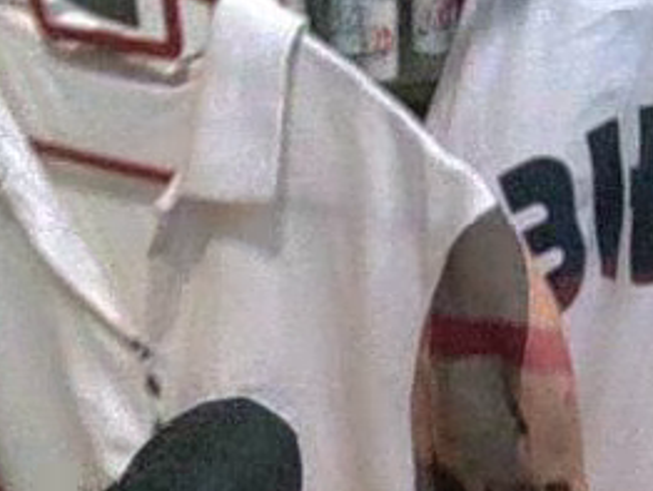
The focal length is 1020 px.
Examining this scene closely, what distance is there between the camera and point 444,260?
1.283ft

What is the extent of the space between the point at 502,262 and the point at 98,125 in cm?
19.6

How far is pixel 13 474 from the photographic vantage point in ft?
1.94

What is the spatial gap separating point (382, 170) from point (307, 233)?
45 mm

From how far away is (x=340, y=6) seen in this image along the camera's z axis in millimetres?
1053

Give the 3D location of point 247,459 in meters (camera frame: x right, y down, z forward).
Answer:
(-0.007, 0.019, 0.090)

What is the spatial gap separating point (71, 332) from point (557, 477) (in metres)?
0.25

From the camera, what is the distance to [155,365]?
19.05 inches

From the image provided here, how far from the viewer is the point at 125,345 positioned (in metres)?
0.49

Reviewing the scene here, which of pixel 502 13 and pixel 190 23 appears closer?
pixel 190 23

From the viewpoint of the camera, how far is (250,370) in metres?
0.46

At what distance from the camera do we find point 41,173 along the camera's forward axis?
0.49 meters

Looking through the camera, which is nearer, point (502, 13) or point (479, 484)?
point (479, 484)

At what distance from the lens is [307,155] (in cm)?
40.8

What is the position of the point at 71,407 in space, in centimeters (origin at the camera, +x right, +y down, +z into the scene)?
(-12.8, 8.4, 52.5)

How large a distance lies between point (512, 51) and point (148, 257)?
255mm

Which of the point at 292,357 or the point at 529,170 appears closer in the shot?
the point at 292,357

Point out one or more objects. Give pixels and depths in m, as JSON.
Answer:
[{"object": "white polo shirt", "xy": [240, 360], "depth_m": 0.457}]
